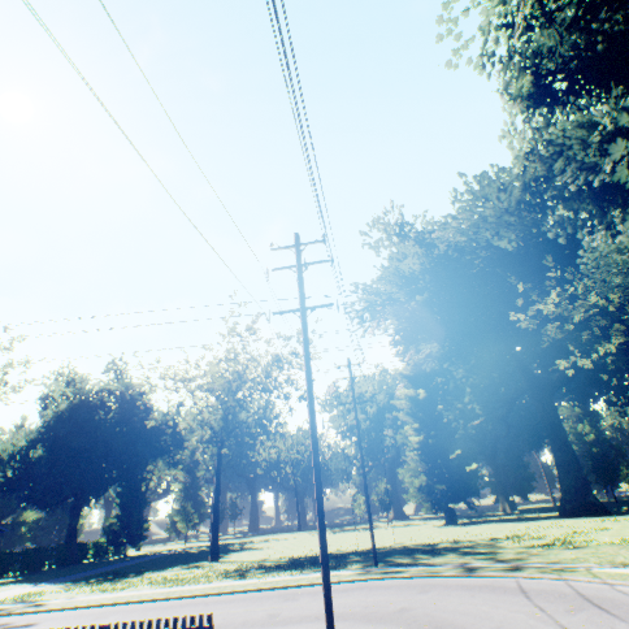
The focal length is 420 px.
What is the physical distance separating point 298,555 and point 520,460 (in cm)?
4920

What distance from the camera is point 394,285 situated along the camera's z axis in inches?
1821

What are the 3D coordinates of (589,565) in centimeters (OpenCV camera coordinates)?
(1088, 986, 1698)

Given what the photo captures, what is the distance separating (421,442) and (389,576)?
120 feet

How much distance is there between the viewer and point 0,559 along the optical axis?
46.5 m

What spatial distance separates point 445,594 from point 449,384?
1841 inches

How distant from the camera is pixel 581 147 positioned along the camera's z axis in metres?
17.2

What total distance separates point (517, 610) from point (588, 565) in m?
7.05

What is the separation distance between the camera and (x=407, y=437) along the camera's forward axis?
5770cm

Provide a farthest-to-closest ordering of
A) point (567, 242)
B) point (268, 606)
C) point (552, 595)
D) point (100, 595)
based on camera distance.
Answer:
point (567, 242) > point (100, 595) > point (268, 606) > point (552, 595)

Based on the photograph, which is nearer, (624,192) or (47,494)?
(624,192)

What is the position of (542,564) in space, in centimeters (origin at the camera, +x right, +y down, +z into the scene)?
(976, 1061, 1838)

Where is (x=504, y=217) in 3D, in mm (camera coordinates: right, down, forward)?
(10187, -5235, 21788)

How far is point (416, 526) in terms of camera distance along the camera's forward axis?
5388 cm

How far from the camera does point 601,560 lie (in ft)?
58.1

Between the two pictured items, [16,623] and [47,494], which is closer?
[16,623]

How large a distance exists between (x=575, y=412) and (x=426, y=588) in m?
79.0

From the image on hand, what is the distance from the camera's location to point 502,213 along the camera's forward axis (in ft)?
73.1

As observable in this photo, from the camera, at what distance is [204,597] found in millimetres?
20481

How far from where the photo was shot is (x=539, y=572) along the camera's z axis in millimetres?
16749

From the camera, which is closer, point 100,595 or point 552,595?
point 552,595

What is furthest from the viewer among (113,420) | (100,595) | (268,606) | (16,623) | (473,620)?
(113,420)

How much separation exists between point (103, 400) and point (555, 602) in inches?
2200
